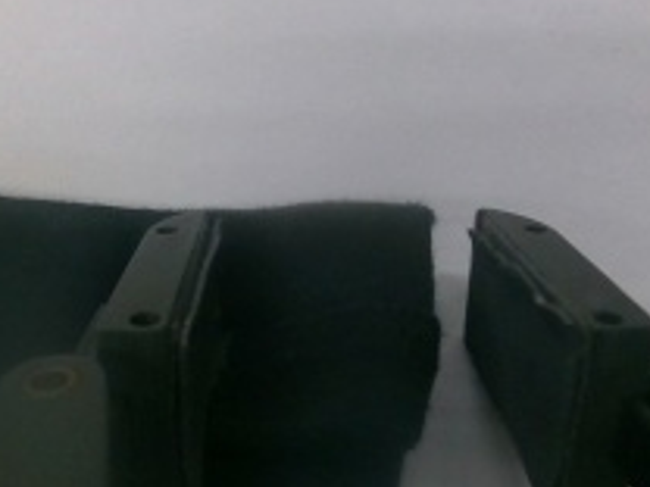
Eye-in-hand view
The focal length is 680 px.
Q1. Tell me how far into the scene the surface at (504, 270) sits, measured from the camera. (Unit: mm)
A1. Close to 88 millimeters.

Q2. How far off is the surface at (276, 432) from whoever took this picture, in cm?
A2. Maybe 9.7 centimeters.

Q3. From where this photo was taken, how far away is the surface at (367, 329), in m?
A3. Around 0.103 meters.

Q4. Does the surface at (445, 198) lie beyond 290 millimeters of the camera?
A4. No

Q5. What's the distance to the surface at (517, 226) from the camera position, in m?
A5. Roughly 0.096 meters from the viewpoint.

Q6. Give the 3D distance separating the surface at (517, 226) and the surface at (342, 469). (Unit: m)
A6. About 0.042 meters.

